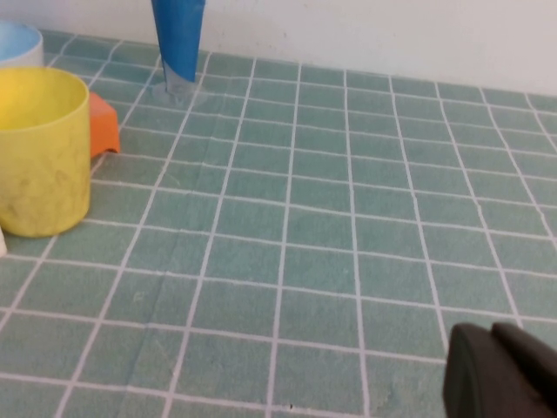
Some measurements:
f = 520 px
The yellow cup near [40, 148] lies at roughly 29.4 cm from the camera.
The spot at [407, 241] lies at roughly 37.5 cm from the camera.
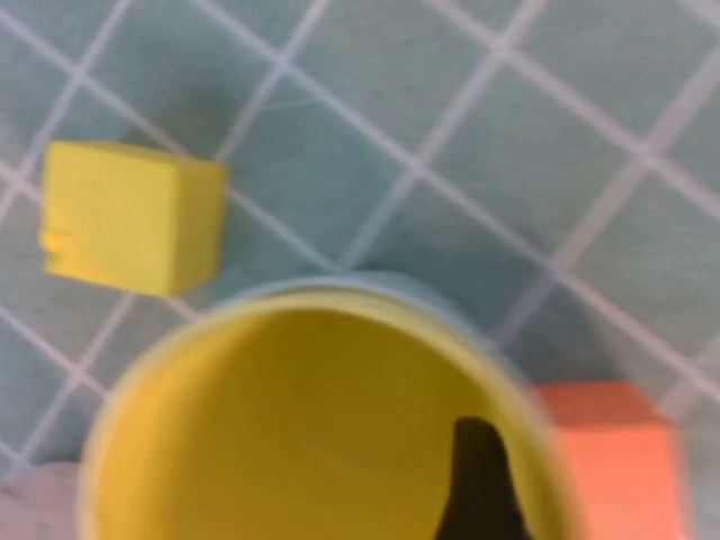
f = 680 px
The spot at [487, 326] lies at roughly 18.8 cm from the camera.
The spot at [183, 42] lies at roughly 19.0 cm from the camera.
